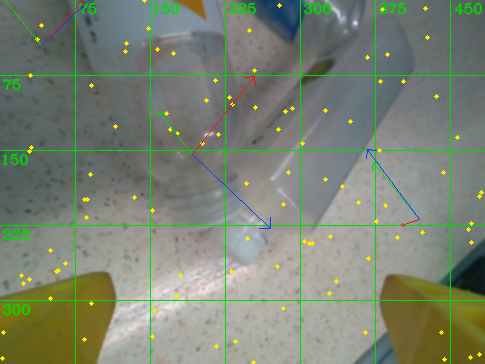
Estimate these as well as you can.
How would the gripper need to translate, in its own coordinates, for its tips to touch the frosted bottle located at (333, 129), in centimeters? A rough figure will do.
5 cm right, then 2 cm up, then 11 cm forward
